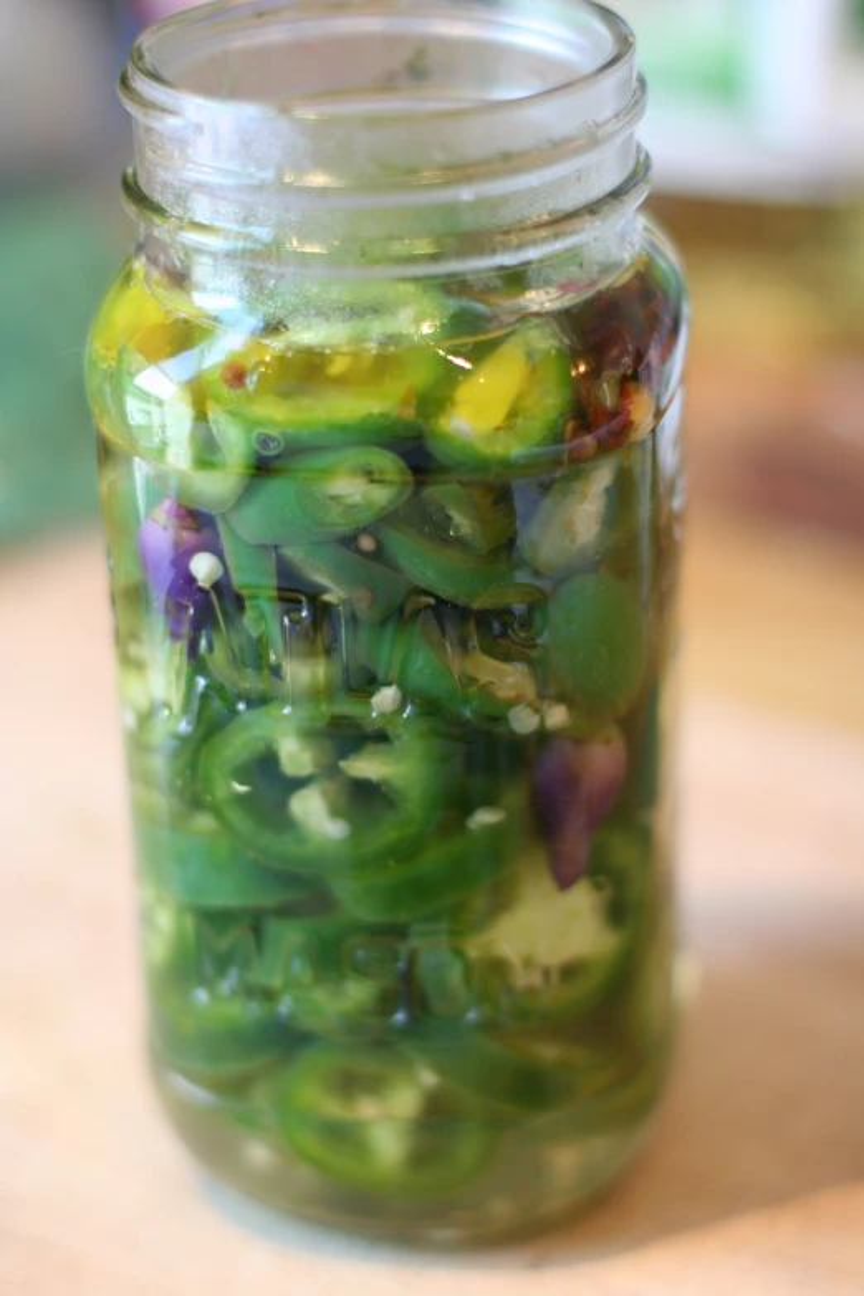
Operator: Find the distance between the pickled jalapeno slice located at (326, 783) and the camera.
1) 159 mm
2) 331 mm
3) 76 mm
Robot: 2
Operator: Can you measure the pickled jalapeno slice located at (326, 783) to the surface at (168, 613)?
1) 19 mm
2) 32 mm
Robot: 2
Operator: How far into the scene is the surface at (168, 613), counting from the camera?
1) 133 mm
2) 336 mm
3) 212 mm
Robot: 2
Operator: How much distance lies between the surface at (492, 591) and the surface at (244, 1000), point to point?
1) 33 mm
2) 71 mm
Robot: 2
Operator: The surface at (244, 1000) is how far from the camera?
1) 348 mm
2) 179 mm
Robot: 1
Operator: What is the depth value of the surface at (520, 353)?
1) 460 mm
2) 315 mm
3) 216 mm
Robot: 2
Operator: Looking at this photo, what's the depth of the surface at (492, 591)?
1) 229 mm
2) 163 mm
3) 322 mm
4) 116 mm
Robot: 3
